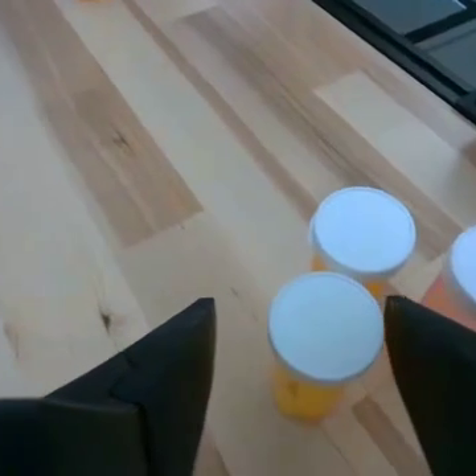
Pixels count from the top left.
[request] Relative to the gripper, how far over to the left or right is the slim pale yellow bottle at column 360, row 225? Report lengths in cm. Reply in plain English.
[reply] The left/right displacement of the slim pale yellow bottle at column 360, row 225 relative to the tool tip is 1.5 cm right.
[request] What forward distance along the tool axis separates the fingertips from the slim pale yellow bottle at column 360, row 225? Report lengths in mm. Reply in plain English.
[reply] Moving straight along its axis, the tool tip reaches the level of the slim pale yellow bottle at column 360, row 225 after 8 mm.
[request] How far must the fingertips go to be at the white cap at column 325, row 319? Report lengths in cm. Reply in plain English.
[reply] The white cap at column 325, row 319 is located 1.4 cm from the end effector's fingertips.
